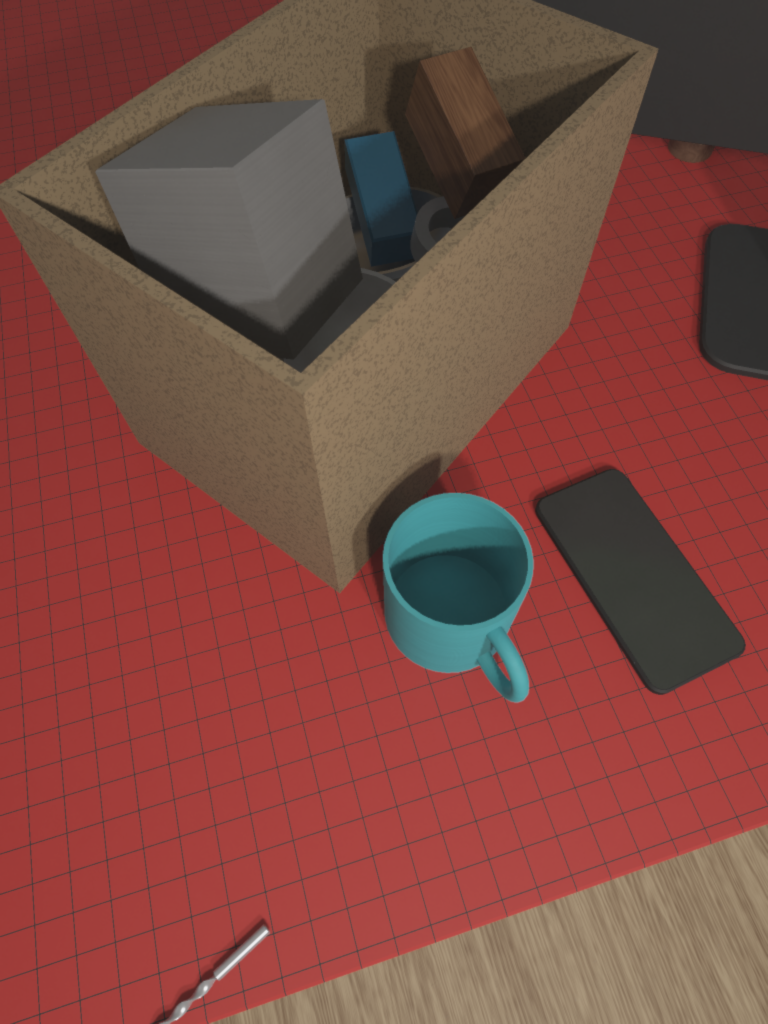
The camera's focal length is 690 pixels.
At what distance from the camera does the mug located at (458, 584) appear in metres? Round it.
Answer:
0.47 meters
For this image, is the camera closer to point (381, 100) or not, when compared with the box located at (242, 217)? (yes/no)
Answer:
No
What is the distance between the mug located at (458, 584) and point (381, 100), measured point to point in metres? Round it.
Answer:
0.37 meters
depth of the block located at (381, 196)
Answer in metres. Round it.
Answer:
0.46 meters
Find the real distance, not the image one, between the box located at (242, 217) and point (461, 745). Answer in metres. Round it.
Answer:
0.32 meters
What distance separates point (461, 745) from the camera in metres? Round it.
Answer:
0.42 meters
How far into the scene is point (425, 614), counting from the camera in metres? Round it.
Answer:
0.46 meters
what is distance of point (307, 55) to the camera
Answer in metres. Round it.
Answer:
0.44 meters
